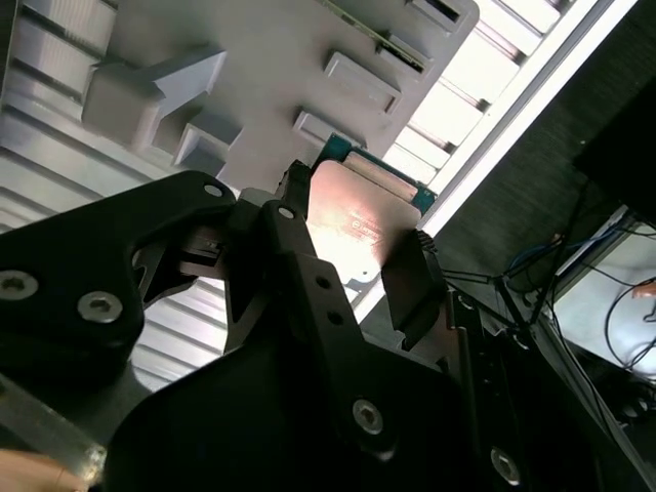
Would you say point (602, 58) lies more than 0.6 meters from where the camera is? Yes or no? yes
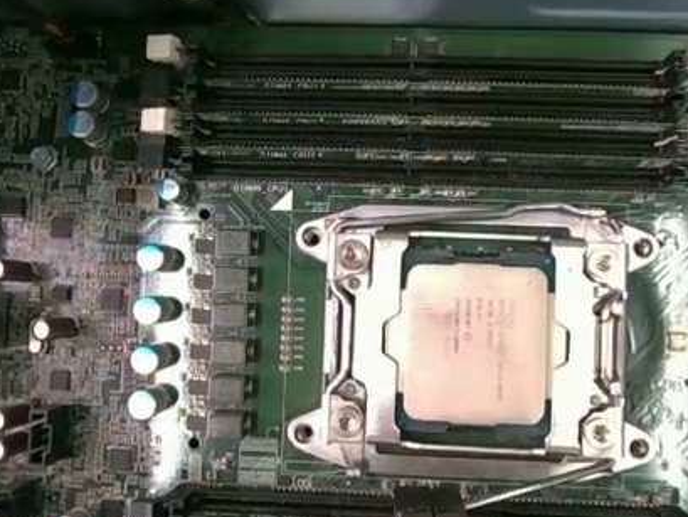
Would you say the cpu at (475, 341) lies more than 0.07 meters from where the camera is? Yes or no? yes
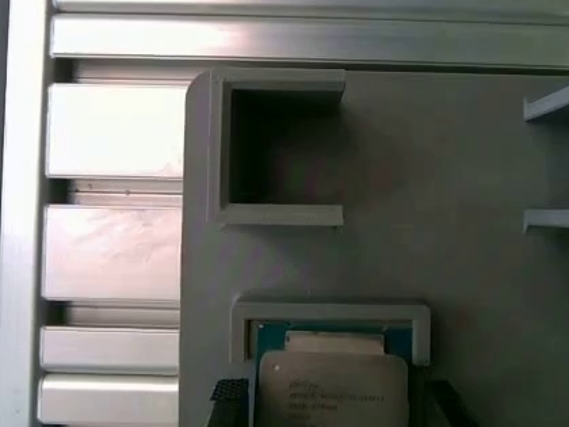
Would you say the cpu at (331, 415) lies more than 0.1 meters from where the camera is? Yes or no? yes
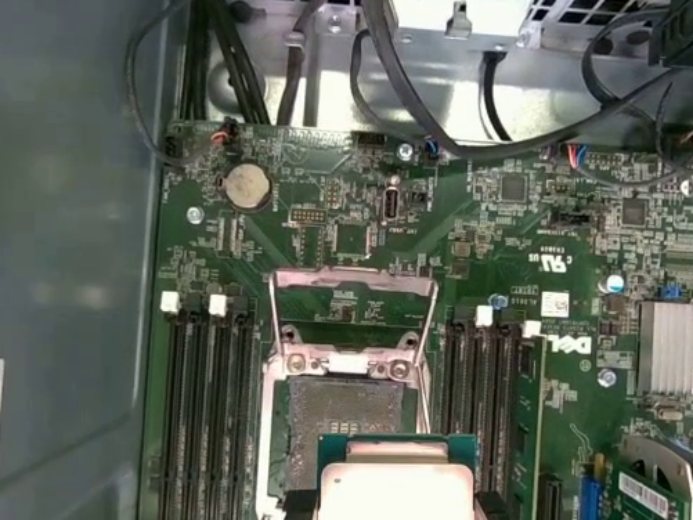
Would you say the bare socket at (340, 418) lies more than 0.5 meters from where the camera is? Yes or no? no
